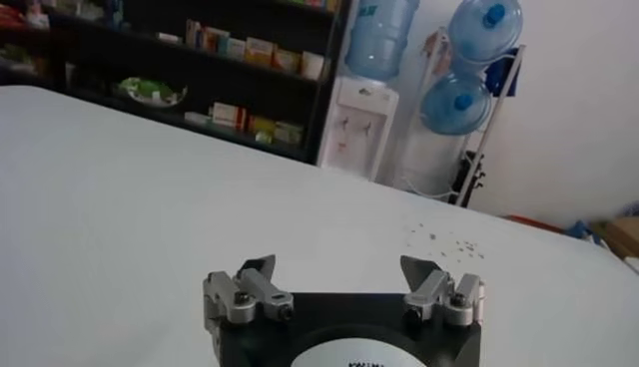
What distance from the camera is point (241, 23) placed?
1.765 m

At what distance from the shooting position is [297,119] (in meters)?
1.886

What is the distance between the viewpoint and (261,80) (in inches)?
72.57

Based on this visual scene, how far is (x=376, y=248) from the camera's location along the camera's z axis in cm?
41.6

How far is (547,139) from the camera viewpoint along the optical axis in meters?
1.743

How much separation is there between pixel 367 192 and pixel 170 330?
1.279ft

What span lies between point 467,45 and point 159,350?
57.00 inches

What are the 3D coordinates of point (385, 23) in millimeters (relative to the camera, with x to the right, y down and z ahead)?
(267, -688, 1388)

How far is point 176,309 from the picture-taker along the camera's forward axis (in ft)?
0.874

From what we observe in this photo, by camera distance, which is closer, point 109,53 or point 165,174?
point 165,174

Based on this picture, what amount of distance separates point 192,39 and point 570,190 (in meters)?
2.279

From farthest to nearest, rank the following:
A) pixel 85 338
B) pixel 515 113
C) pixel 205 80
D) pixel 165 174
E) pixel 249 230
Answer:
pixel 205 80 → pixel 515 113 → pixel 165 174 → pixel 249 230 → pixel 85 338

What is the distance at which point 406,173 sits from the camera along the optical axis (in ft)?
6.321

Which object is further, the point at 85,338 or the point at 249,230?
the point at 249,230

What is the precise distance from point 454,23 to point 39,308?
151.1 centimetres

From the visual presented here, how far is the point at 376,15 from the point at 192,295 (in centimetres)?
139.4

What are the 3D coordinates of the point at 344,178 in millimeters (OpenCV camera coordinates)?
(40, -13, 612)

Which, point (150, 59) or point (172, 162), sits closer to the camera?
point (172, 162)

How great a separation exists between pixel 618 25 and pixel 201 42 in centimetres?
206.1

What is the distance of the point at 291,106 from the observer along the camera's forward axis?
1867 millimetres

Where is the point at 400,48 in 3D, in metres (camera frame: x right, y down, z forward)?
(0.345, -0.607, 1.450)

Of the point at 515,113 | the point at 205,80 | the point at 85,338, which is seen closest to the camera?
the point at 85,338

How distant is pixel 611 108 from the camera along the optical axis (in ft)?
5.379
